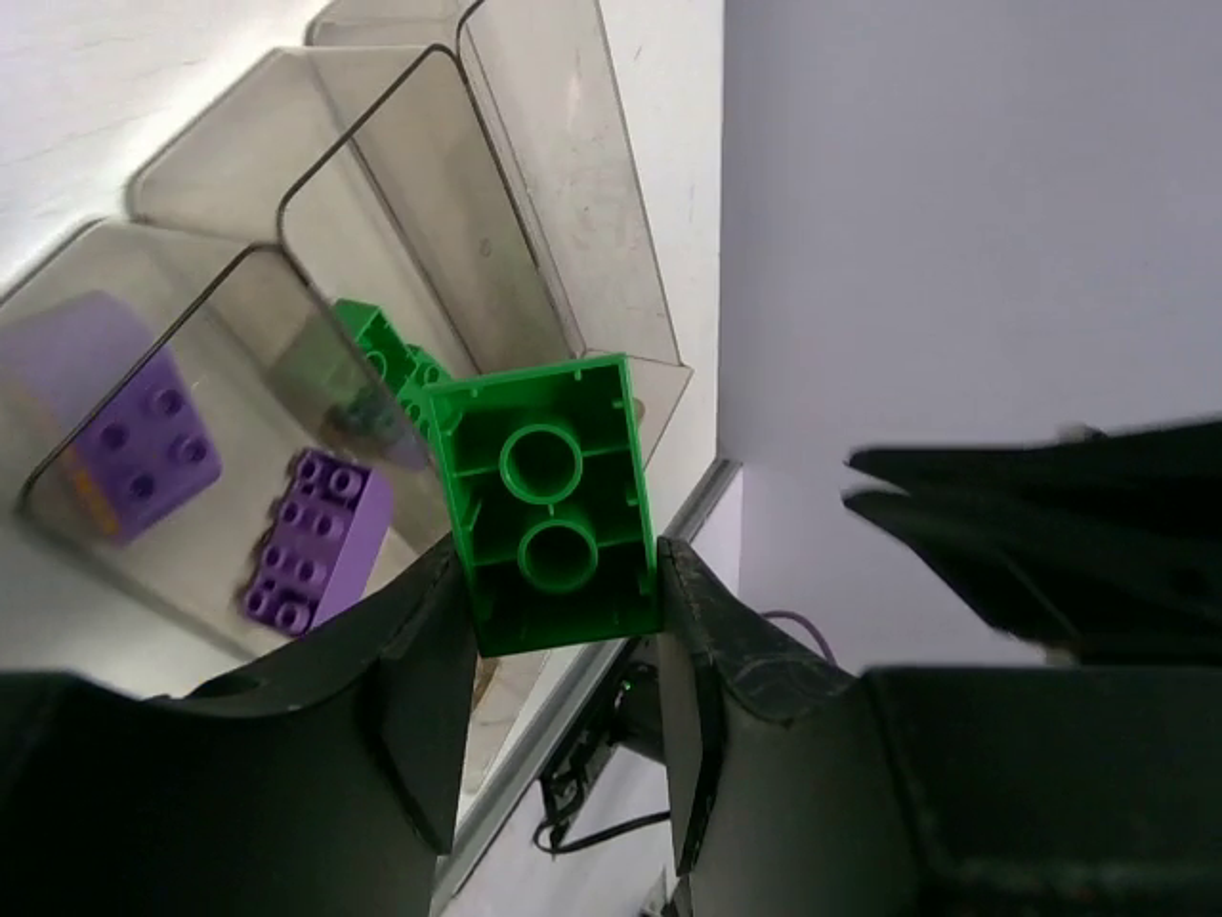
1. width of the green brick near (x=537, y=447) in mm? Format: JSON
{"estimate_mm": 34}
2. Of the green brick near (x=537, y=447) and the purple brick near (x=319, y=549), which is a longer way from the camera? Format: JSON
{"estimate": "purple brick"}
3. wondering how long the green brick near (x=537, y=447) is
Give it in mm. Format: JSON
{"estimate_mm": 50}
